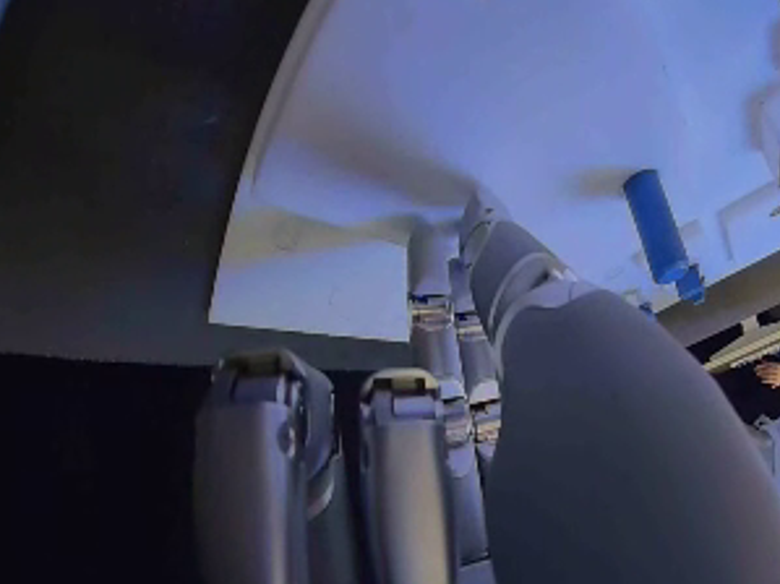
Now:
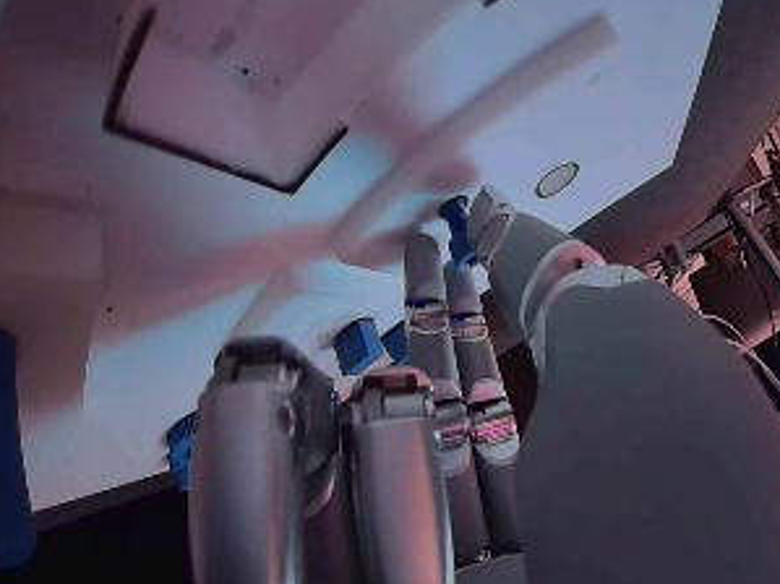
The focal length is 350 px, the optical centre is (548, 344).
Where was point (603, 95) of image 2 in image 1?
out of view
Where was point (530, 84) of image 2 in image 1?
out of view
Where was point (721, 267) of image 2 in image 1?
out of view
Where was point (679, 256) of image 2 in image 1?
out of view
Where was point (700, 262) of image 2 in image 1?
out of view
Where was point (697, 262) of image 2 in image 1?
out of view
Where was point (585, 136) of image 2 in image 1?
out of view
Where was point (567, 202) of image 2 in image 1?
out of view
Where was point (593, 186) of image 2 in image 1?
out of view
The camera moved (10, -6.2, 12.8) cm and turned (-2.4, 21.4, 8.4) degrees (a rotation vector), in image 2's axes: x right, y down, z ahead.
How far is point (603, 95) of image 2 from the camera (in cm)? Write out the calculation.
Match in image 1: out of view, so can't triangulate
Depth ≈ 12.0 cm
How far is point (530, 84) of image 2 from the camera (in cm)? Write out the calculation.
Match in image 1: out of view, so can't triangulate
Depth ≈ 9.5 cm
